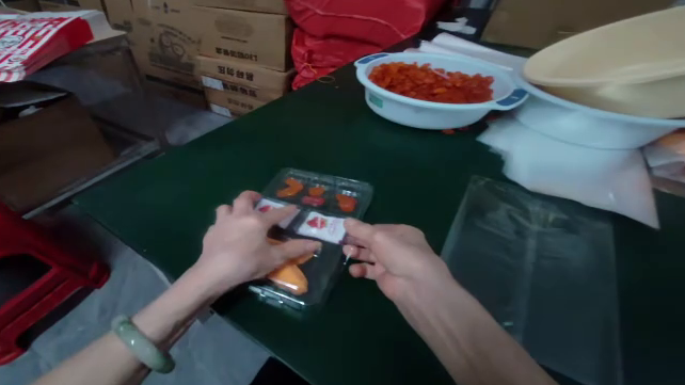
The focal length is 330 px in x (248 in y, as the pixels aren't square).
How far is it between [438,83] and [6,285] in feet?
4.931

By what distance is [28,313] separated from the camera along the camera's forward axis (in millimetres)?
801

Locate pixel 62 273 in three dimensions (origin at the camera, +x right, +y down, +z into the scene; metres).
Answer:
(-0.751, 0.298, 0.833)

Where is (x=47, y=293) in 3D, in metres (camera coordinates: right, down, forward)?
(-0.771, 0.357, 0.814)

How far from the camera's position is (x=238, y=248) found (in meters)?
0.287

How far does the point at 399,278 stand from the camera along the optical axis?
0.930 ft

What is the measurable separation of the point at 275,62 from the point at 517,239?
125.2 centimetres

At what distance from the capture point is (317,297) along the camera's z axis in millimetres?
344

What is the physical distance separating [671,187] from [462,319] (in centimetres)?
47.8

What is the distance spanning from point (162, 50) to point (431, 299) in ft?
6.311

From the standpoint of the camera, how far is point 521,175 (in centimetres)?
51.3

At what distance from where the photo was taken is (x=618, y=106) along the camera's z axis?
0.511 meters

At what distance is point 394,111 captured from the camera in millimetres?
556

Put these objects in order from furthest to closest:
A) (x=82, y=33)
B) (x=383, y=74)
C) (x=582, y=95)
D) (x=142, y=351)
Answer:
1. (x=82, y=33)
2. (x=383, y=74)
3. (x=582, y=95)
4. (x=142, y=351)

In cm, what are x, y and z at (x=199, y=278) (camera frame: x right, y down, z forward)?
(-11.4, 9.1, 26.6)

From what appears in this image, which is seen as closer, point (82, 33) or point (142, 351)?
point (142, 351)

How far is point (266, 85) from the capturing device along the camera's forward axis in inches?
54.50

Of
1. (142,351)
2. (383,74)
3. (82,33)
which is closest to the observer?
(142,351)

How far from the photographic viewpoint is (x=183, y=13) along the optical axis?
1.277m

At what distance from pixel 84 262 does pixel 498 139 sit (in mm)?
1153

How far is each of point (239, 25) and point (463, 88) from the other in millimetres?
1075

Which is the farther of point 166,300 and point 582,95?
point 582,95
